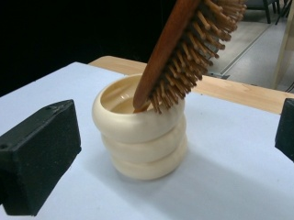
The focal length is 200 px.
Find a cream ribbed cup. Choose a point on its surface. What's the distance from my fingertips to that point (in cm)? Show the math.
Where the fingertips would meet: pixel (179, 121), depth ≈ 11.2 cm
Cream ribbed cup: pixel (141, 133), depth ≈ 19.2 cm
Ahead = object depth - fingertip depth = 19.2 - 11.2 = 8.0 cm
Right of the fingertips ≈ -3.0 cm
Down from the fingertips ≈ 1.6 cm
Total distance = √(ahead² + right² + down²) = √(8.0² + (-3.0)² + 1.6²) = 8.7 cm
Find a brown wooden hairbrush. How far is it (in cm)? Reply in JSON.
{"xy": [185, 45], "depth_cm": 13.2}
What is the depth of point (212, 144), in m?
0.277
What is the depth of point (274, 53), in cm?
205.7
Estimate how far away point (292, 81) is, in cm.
157.9
